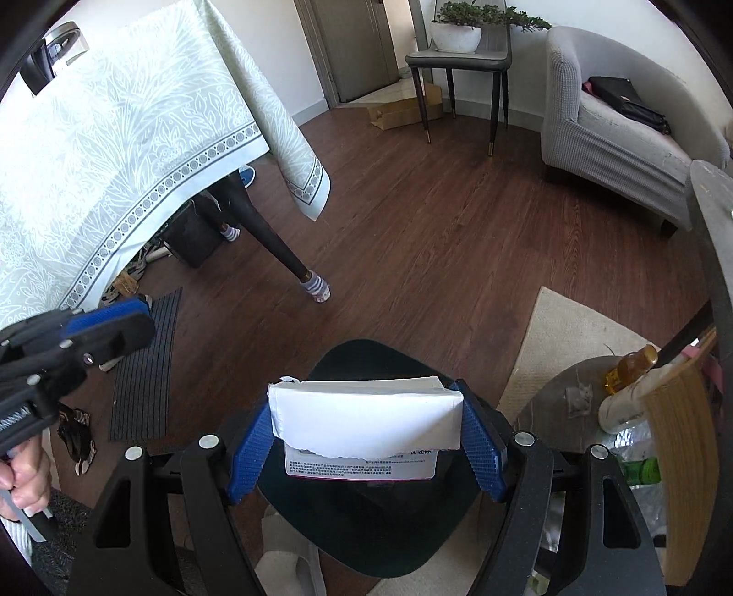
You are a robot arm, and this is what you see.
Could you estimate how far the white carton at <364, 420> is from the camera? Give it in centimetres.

About 9.9 centimetres.

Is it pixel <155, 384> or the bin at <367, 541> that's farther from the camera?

Pixel <155, 384>.

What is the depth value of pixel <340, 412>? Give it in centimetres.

About 9.9 centimetres.

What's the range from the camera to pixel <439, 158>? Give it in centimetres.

About 100.6 centimetres.

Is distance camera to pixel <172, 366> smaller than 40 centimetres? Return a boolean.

False

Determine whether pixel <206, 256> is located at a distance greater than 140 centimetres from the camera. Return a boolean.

False

